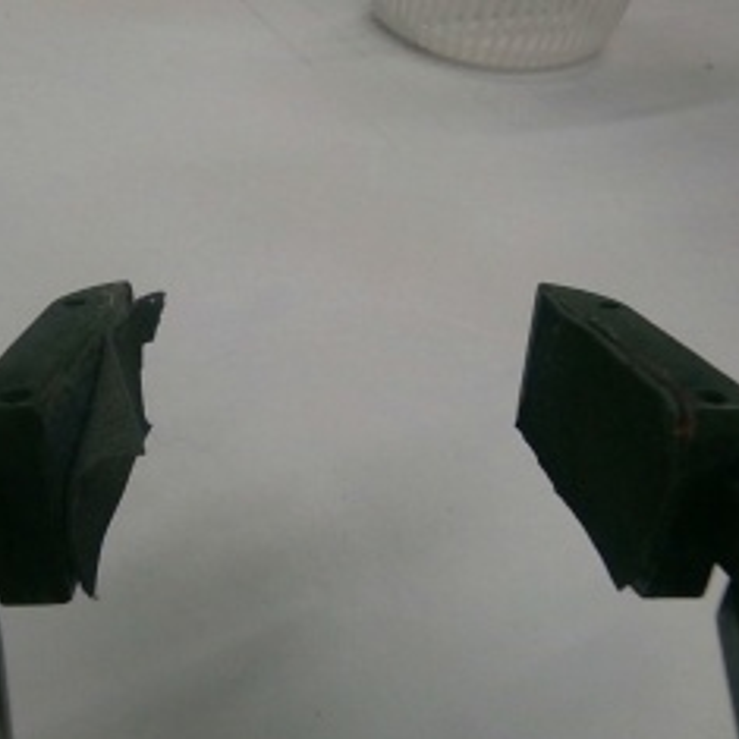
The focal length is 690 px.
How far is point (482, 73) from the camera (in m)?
0.311
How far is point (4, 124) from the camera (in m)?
0.241
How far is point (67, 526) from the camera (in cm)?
8.1
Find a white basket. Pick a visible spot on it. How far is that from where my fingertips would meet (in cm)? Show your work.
Where the fingertips would meet: at (329, 348), depth ≈ 10.8 cm
White basket: at (517, 36), depth ≈ 29.7 cm
Ahead = object depth − fingertip depth = 29.7 − 10.8 = 18.9 cm
Right of the fingertips ≈ 9.1 cm
Down from the fingertips ≈ -14.5 cm
Straight-line distance = √(ahead² + right² + down²) = √(18.9² + 9.1² + (-14.5)²) = 25.5 cm
